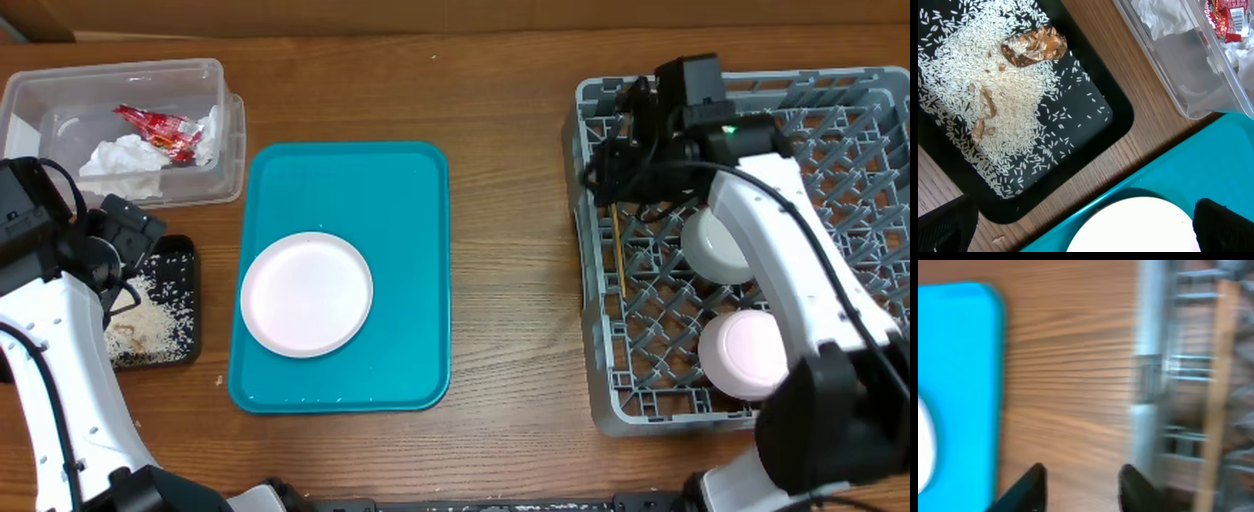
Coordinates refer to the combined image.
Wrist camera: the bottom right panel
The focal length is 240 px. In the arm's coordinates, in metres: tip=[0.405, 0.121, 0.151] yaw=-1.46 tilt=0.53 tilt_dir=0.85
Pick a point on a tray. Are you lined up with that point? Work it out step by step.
Tray: pixel (932, 333)
Where the gripper would land: (1140, 417)
Error right in the image ≈ -0.319 m
Error up in the image ≈ 0.110 m
Image right, in the arm's axes = (cos(yaw), sin(yaw)) = (cos(-1.46), sin(-1.46)) = (0.111, -0.994)
Image up, in the arm's axes = (-sin(yaw), cos(yaw)) = (0.994, 0.111)
Move = error right × image right + error up × image up = -0.319 × (0.111, -0.994) + 0.110 × (0.994, 0.111) = (0.074, 0.329) m
New position = tip + move = (0.405, 0.121) + (0.074, 0.329) = (0.479, 0.450) m
Distance to move = √(0.074² + 0.329²) = 0.337 m
Lined up (within 0.02 m)? 0.337 ≥ 0.02, so no
